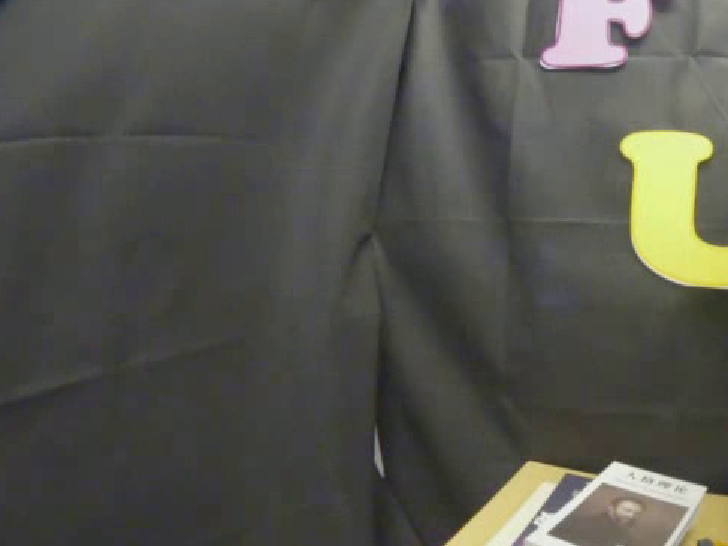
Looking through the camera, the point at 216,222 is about 33.4in away.
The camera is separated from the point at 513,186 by 34.5in.
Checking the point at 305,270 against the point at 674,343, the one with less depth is the point at 674,343.
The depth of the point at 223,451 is 32.6in.
